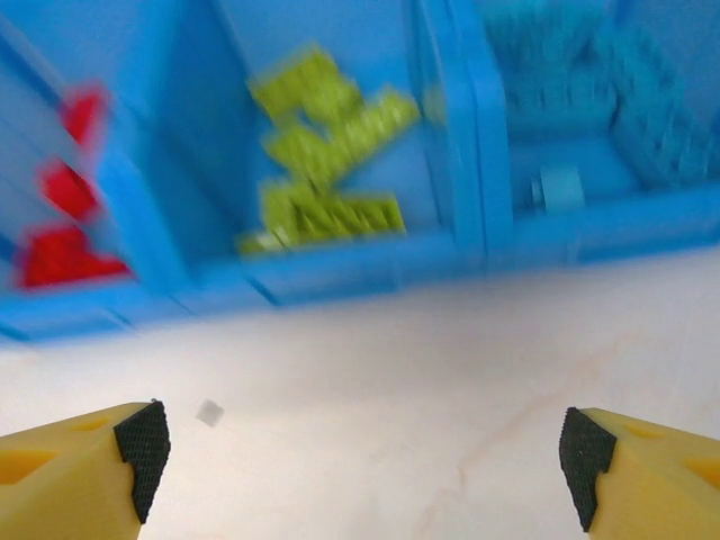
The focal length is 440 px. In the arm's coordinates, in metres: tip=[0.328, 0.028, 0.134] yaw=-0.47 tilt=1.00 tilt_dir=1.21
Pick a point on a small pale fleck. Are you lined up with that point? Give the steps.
Small pale fleck: pixel (208, 413)
Where the gripper would land if it went straight down: (408, 480)
Gap right in the picture ≈ -0.107 m
Gap up in the picture ≈ 0.034 m
Picture right, in the arm's axes = (cos(yaw), sin(yaw)) = (cos(-0.47), sin(-0.47)) = (0.892, -0.453)
Picture up, in the arm's axes = (-sin(yaw), cos(yaw)) = (0.453, 0.892)
Move = gap right × picture right + gap up × picture up = -0.107 × (0.892, -0.453) + 0.034 × (0.453, 0.892) = (-0.080, 0.079) m
Target = tip + move = (0.328, 0.028) + (-0.080, 0.079) = (0.248, 0.107) m
Length of the move = √((-0.080)² + 0.079²) = 0.112 m
Lined up (within 0.02 m)? 0.112 ≥ 0.02, so no
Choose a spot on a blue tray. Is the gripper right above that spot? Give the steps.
Blue tray: pixel (461, 169)
Where the gripper would land if it went straight down: (408, 480)
Gap right in the picture ≈ 0.033 m
Gap up in the picture ≈ 0.108 m
Picture right, in the arm's axes = (cos(yaw), sin(yaw)) = (cos(-0.47), sin(-0.47)) = (0.892, -0.453)
Picture up, in the arm's axes = (-sin(yaw), cos(yaw)) = (0.453, 0.892)
Move = gap right × picture right + gap up × picture up = 0.033 × (0.892, -0.453) + 0.108 × (0.453, 0.892) = (0.078, 0.081) m
Target = tip + move = (0.328, 0.028) + (0.078, 0.081) = (0.406, 0.109) m
Length of the move = √(0.078² + 0.081²) = 0.112 m
Lined up (within 0.02 m)? 0.112 ≥ 0.02, so no
